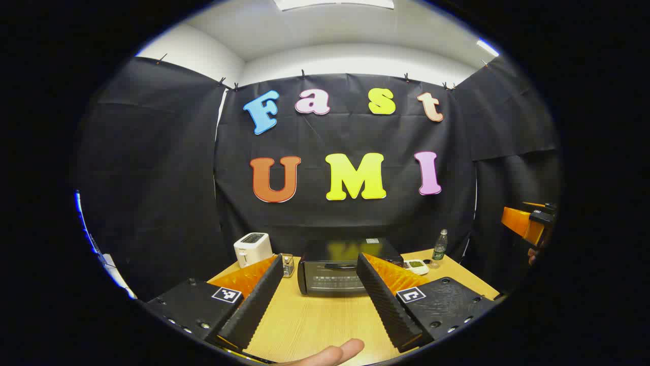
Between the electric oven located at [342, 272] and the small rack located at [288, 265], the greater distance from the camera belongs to the small rack.
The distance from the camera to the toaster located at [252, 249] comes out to 0.56 m.
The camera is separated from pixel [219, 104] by 0.81 m.
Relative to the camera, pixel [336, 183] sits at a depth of 0.88 m.
